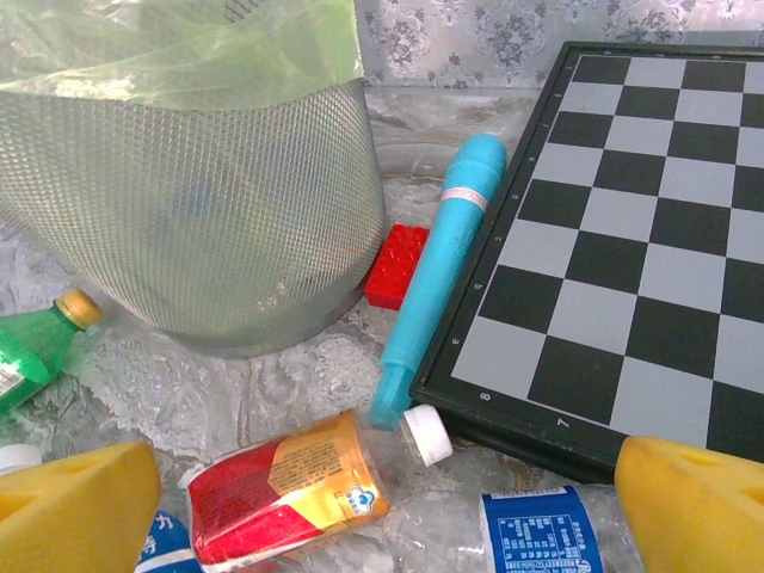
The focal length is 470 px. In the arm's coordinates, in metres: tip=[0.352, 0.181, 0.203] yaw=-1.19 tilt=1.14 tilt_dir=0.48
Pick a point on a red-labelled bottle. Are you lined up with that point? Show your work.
Red-labelled bottle: pixel (288, 490)
Going straight down, the gripper lands at: (458, 569)
Offset right in the image ~ -0.074 m
Offset up in the image ~ 0.033 m
Image right, in the arm's axes = (cos(yaw), sin(yaw)) = (cos(-1.19), sin(-1.19)) = (0.372, -0.928)
Image up, in the arm's axes = (-sin(yaw), cos(yaw)) = (0.928, 0.372)
Move = offset right * image right + offset up * image up = -0.074 * (0.372, -0.928) + 0.033 * (0.928, 0.372) = (0.003, 0.081) m
Goal = tip + move = (0.352, 0.181) + (0.003, 0.081) = (0.355, 0.262) m
Length of the move = sqrt(0.003**2 + 0.081**2) = 0.081 m
Lined up (within 0.02 m)? 0.081 >= 0.02, so no
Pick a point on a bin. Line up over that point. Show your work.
Bin: pixel (228, 228)
Going straight down, the gripper lands at: (458, 569)
Offset right in the image ~ -0.090 m
Offset up in the image ~ 0.141 m
Image right, in the arm's axes = (cos(yaw), sin(yaw)) = (cos(-1.19), sin(-1.19)) = (0.372, -0.928)
Image up, in the arm's axes = (-sin(yaw), cos(yaw)) = (0.928, 0.372)
Move = offset right * image right + offset up * image up = -0.090 * (0.372, -0.928) + 0.141 * (0.928, 0.372) = (0.097, 0.136) m
Goal = tip + move = (0.352, 0.181) + (0.097, 0.136) = (0.449, 0.317) m
Length of the move = sqrt(0.097**2 + 0.136**2) = 0.167 m
Lined up already (within 0.02 m)? 0.167 >= 0.02, so no
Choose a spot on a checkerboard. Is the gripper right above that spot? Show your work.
Checkerboard: pixel (645, 239)
Going straight down, the gripper lands at: (458, 569)
Offset right in the image ~ 0.131 m
Offset up in the image ~ 0.164 m
Image right, in the arm's axes = (cos(yaw), sin(yaw)) = (cos(-1.19), sin(-1.19)) = (0.372, -0.928)
Image up, in the arm's axes = (-sin(yaw), cos(yaw)) = (0.928, 0.372)
Move = offset right * image right + offset up * image up = 0.131 * (0.372, -0.928) + 0.164 * (0.928, 0.372) = (0.201, -0.061) m
Goal = tip + move = (0.352, 0.181) + (0.201, -0.061) = (0.553, 0.120) m
Length of the move = sqrt(0.201**2 + (-0.061)**2) = 0.210 m
Lined up (within 0.02 m)? 0.210 >= 0.02, so no
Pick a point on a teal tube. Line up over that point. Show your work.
Teal tube: pixel (442, 264)
Going straight down, the gripper lands at: (458, 569)
Offset right in the image ~ 0.009 m (as if seen from straight overhead; perspective puts the point's pixel left of the landing spot)
Offset up in the image ~ 0.175 m
Image right, in the arm's axes = (cos(yaw), sin(yaw)) = (cos(-1.19), sin(-1.19)) = (0.372, -0.928)
Image up, in the arm's axes = (-sin(yaw), cos(yaw)) = (0.928, 0.372)
Move = offset right * image right + offset up * image up = 0.009 * (0.372, -0.928) + 0.175 * (0.928, 0.372) = (0.166, 0.057) m
Goal = tip + move = (0.352, 0.181) + (0.166, 0.057) = (0.518, 0.238) m
Length of the move = sqrt(0.166**2 + 0.057**2) = 0.176 m
Lined up already (within 0.02 m)? 0.176 >= 0.02, so no
